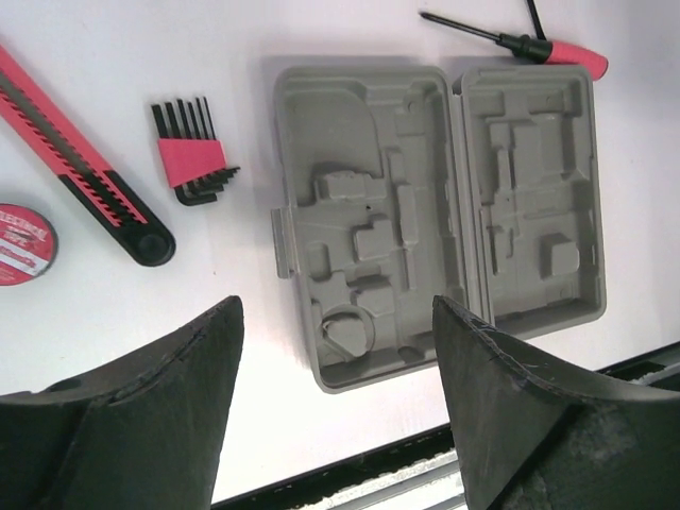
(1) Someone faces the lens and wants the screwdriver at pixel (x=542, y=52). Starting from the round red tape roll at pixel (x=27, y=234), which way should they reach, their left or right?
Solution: left
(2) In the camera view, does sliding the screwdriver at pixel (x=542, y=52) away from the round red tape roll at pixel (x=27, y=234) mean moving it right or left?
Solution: right
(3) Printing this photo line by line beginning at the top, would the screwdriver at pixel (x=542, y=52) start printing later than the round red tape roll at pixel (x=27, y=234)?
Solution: no
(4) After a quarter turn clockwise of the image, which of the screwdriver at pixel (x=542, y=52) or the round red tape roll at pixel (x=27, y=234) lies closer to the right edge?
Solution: the screwdriver
